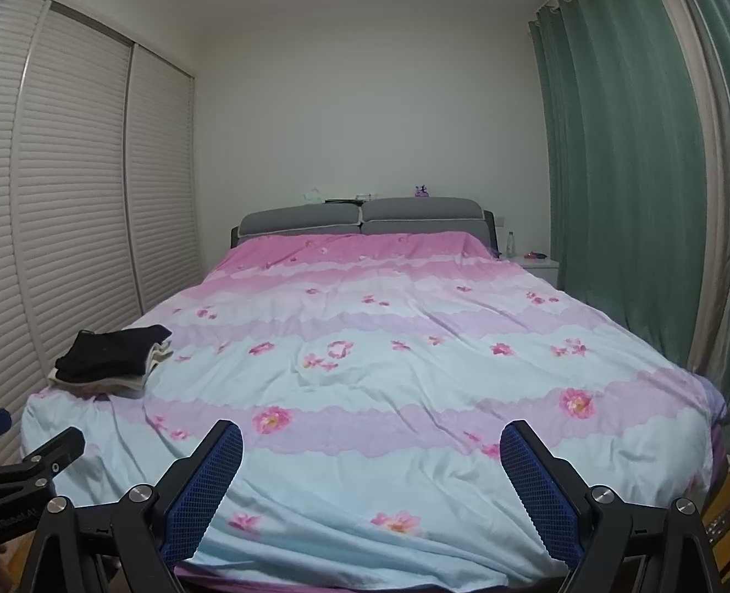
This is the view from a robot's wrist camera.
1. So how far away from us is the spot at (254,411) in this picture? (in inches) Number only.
22.0
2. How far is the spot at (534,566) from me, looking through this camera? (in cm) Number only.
24.5
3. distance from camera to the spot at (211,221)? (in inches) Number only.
101.0
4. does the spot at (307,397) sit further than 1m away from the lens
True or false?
false
